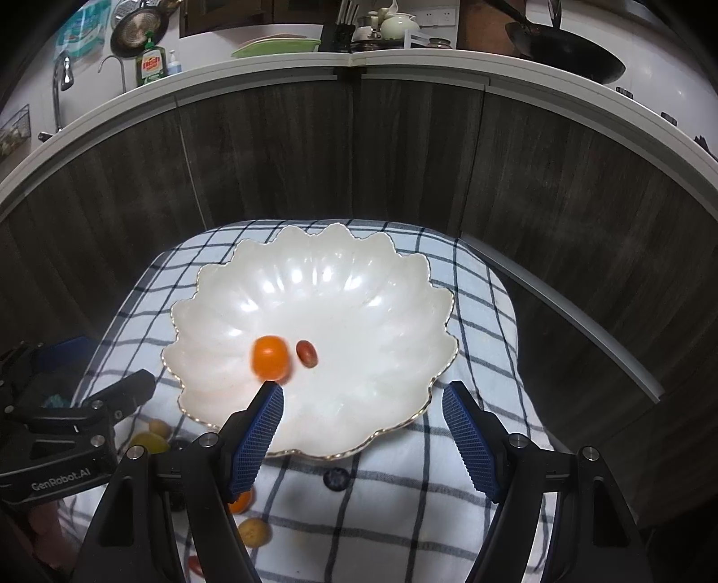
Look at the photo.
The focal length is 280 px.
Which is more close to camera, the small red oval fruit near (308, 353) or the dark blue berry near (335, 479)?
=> the dark blue berry
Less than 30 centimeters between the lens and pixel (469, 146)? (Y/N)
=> N
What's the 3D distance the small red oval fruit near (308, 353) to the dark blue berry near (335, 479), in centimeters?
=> 12.4 centimeters
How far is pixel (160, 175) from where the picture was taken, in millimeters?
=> 412 millimeters
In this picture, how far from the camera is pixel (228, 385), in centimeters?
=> 24.6 centimeters
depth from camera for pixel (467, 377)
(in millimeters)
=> 262 millimeters
